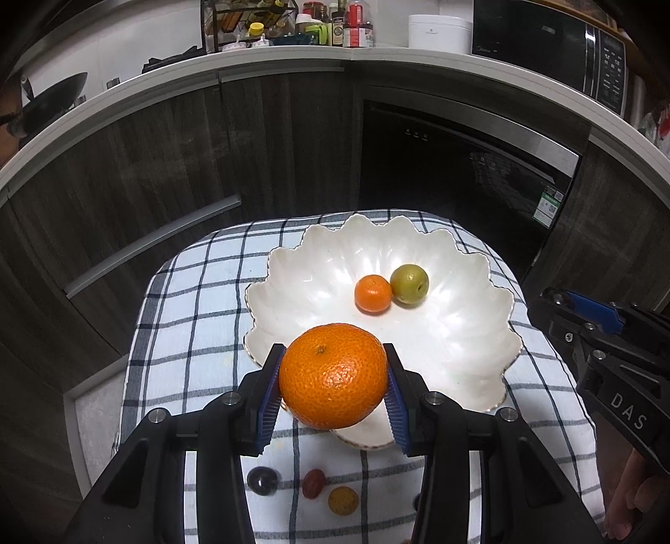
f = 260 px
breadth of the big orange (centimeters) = 4.1
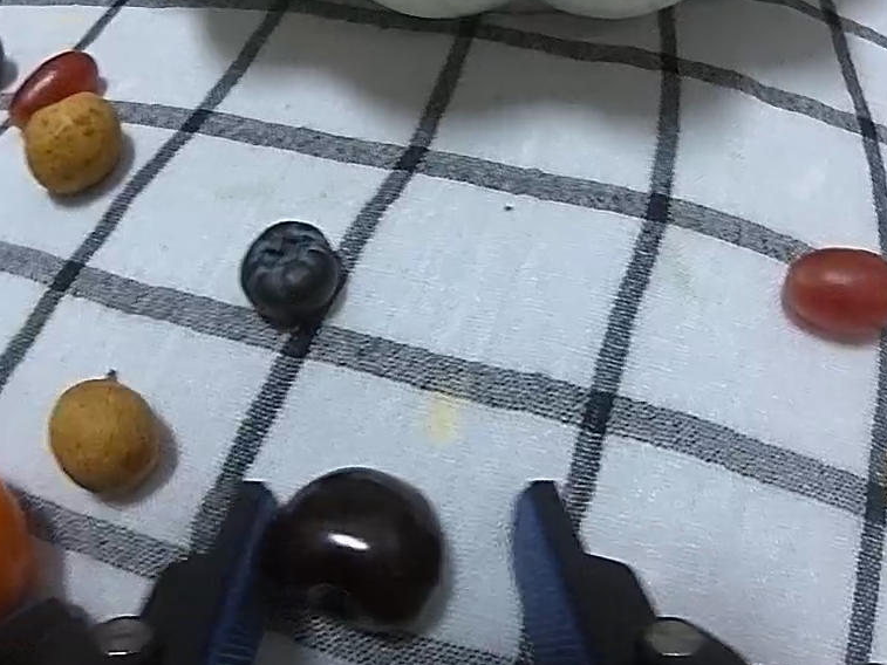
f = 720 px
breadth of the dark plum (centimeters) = 2.8
